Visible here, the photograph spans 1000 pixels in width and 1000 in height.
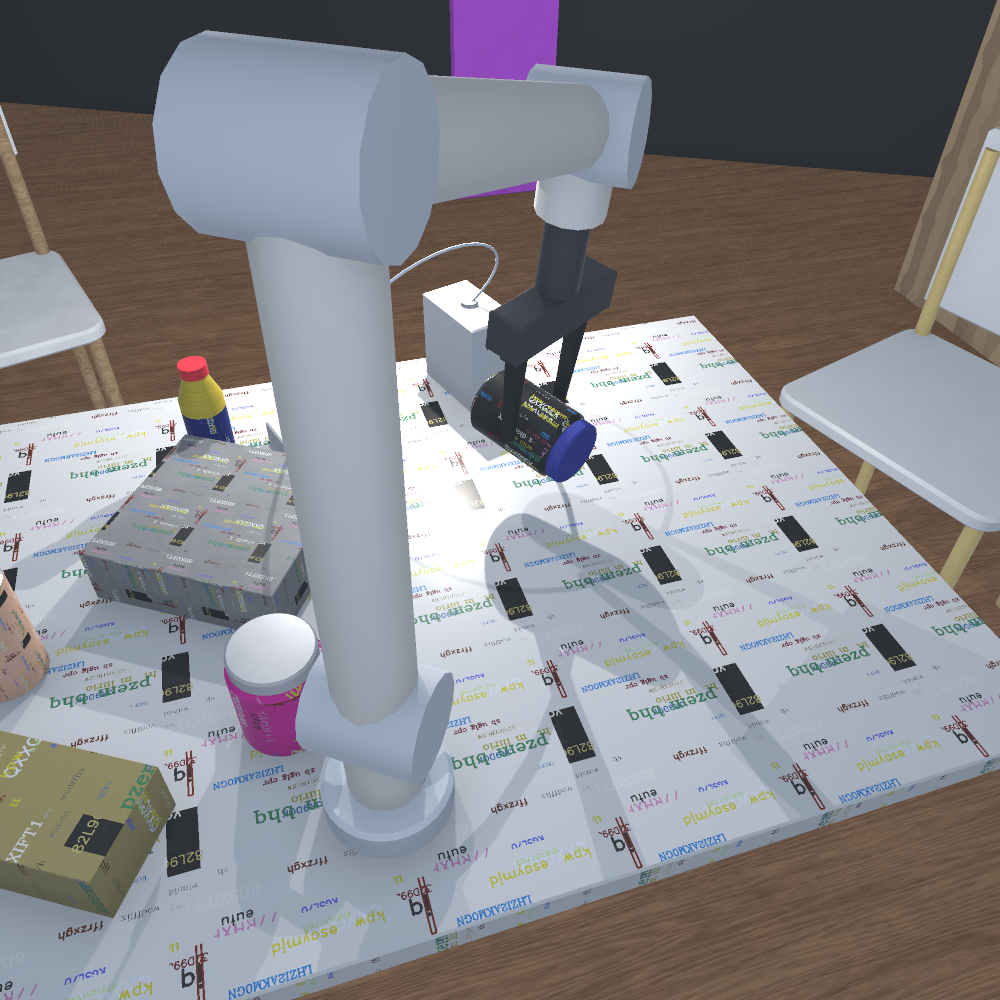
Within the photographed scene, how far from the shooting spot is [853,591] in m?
0.860

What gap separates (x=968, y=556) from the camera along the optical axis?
1.355 metres

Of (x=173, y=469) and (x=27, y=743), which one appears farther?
(x=173, y=469)

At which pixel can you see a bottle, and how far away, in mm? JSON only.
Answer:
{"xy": [202, 402], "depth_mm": 913}

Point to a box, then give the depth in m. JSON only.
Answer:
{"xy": [205, 538], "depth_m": 0.815}

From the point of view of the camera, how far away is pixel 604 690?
766mm

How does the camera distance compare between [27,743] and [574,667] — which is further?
[574,667]

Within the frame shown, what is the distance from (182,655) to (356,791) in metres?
0.253

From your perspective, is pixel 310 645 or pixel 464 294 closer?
pixel 310 645

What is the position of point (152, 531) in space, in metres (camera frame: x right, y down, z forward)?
(-0.336, 0.030, 0.821)

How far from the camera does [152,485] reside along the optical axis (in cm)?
87.1

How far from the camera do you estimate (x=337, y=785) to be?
0.656 m

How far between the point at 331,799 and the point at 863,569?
0.579 m

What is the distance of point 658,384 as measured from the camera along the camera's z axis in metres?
1.129

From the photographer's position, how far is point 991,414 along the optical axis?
149.7 cm

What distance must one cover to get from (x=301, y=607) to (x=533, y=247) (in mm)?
2389

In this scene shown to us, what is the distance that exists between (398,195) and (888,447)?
1284 mm

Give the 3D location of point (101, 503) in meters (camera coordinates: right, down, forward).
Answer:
(-0.441, 0.004, 0.942)

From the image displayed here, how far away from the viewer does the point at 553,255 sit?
721 millimetres
